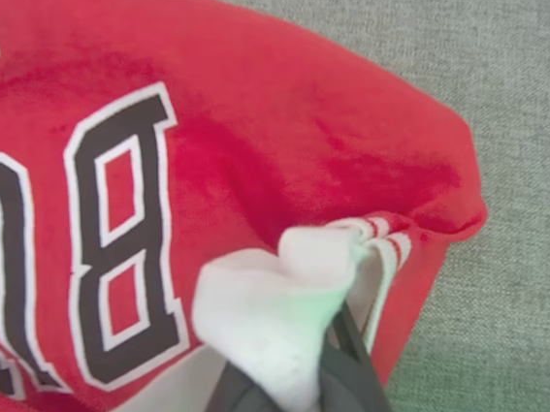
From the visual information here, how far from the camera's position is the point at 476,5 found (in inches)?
5.93

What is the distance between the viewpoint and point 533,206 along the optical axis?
0.128 metres

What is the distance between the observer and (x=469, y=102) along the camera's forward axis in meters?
0.139

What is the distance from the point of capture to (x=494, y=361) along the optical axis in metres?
0.116

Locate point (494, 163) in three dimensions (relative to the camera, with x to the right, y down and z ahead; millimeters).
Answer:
(62, -12, 132)

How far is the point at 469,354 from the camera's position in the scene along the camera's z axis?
0.117m

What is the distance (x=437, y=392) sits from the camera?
0.378ft

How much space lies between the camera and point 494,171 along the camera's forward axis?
132mm

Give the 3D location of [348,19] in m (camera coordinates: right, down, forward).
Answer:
(0.023, -0.058, 0.152)

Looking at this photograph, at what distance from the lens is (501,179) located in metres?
0.131

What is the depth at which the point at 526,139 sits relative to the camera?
0.440ft

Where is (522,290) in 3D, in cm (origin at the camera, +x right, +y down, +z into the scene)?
(6.5, 2.2, 12.1)
